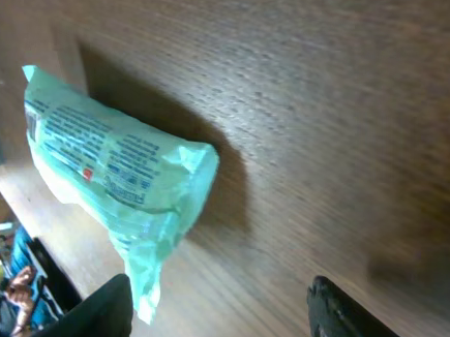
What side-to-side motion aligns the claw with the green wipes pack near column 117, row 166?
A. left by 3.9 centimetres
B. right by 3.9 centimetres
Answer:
A
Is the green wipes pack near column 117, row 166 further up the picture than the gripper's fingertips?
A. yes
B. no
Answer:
A
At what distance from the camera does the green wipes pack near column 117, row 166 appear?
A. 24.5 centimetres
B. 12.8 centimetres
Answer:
B
